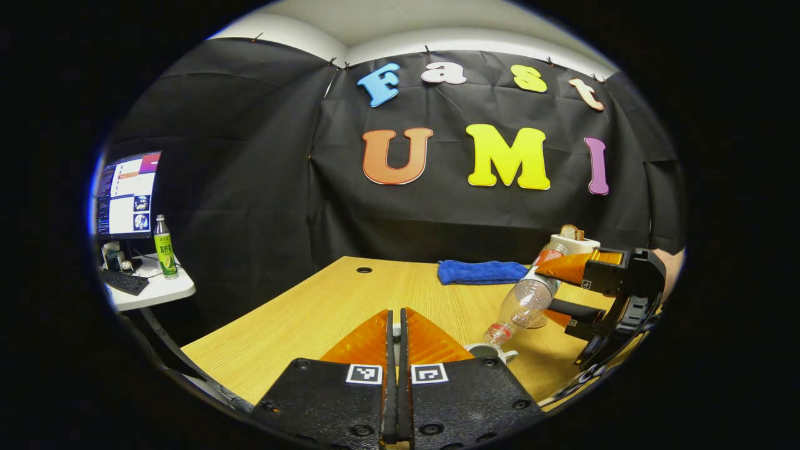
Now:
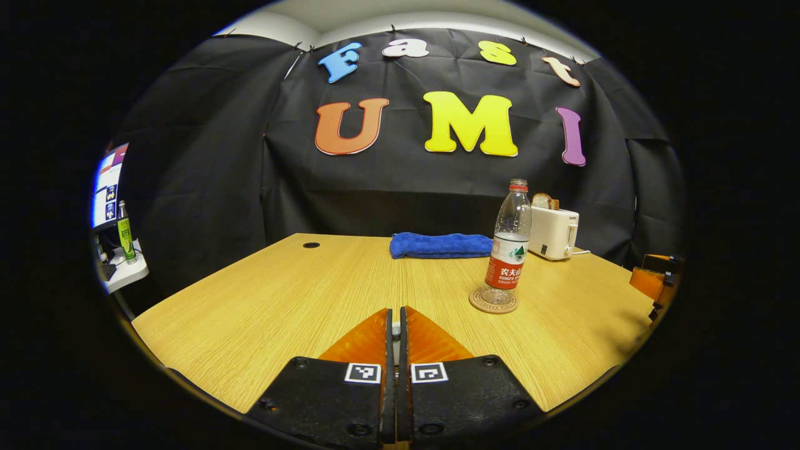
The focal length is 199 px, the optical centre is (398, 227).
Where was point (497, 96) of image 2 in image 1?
[532, 129]
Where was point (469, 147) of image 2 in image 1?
[507, 182]
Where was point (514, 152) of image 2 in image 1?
[546, 186]
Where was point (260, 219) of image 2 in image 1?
[306, 241]
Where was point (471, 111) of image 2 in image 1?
[510, 145]
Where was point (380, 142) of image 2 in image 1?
[426, 174]
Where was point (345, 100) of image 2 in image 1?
[390, 128]
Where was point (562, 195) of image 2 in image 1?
[587, 224]
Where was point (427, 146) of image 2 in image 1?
[470, 180]
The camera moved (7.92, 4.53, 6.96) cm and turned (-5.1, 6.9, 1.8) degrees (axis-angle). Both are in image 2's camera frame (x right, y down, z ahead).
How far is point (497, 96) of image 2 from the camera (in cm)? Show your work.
Match in image 1: (532, 129)
Lens distortion: too large to triangulate
Estimated depth: about 53.4 cm
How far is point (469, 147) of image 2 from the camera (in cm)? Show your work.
Match in image 1: (507, 182)
Lens distortion: too large to triangulate
Estimated depth: about 59.4 cm
